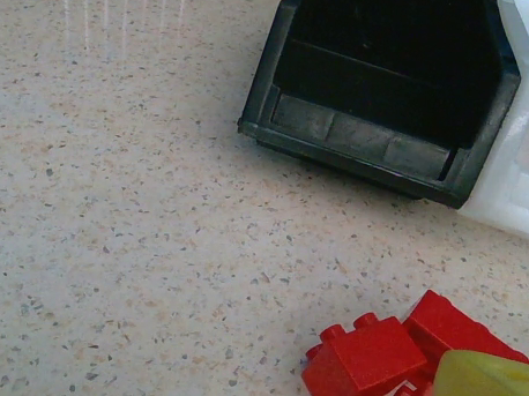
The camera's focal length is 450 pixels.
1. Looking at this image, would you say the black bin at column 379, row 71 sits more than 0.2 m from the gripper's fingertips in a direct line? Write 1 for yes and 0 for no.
1
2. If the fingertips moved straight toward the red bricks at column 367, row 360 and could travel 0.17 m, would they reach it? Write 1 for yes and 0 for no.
1
